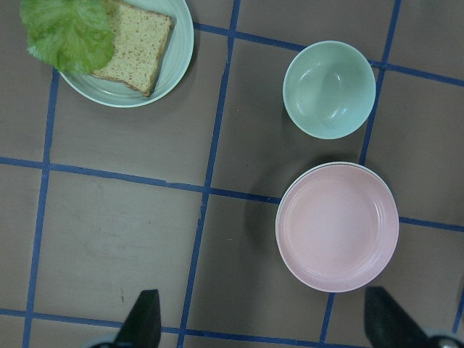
- If you want to line up with the pale pink plate seen at 337,224, is it a left or a right move?
- right
- Along the approach axis only, how far from the fingertips to the pale pink plate seen at 337,224, in cm? No need to be exact.
- 39 centimeters
